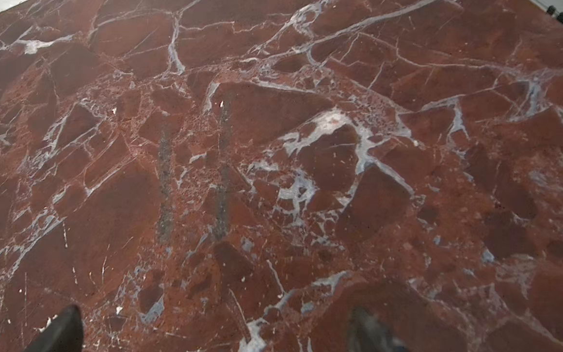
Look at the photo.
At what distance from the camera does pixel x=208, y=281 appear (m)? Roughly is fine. 0.21m
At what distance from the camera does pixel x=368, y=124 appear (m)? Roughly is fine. 0.25m
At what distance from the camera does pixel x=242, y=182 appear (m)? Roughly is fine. 0.24m
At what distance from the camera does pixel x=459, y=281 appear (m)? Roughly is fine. 0.21m
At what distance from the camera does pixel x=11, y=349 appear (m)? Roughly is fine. 0.20m
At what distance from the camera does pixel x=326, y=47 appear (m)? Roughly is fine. 0.28m
